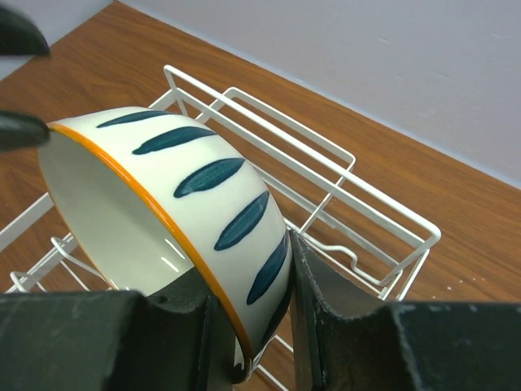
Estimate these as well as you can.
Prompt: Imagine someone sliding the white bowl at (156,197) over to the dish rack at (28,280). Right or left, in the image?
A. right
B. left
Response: B.

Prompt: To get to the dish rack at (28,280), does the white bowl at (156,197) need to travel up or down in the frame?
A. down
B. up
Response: A.

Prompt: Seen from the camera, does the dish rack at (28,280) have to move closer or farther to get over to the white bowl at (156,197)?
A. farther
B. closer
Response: B.

